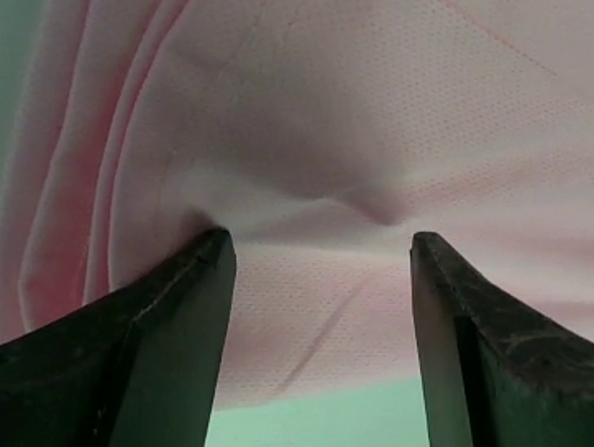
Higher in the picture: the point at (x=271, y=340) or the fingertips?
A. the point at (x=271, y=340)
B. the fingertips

B

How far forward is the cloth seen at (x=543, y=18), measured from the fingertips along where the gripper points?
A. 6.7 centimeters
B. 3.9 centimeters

B

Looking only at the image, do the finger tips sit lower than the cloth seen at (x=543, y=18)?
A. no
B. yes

B

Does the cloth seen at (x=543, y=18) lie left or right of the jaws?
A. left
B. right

B

